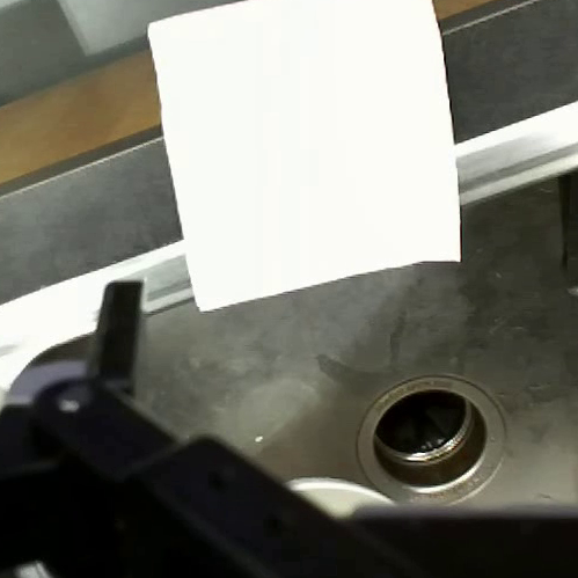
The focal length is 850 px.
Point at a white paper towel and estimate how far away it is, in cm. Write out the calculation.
Location: (300, 72)
Opposite edges: (170, 165), (449, 114)
Size in the image = √((449 − 170)² + (165 − 114)²) = 284 px
Physical size ≈ 14.2 cm
Depth = focal length × physical size ÷ size in the image = 850 × 14.2 ÷ 284 = 42.5 cm
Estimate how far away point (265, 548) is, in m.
0.082
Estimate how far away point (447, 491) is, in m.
0.671
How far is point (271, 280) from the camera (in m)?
0.451
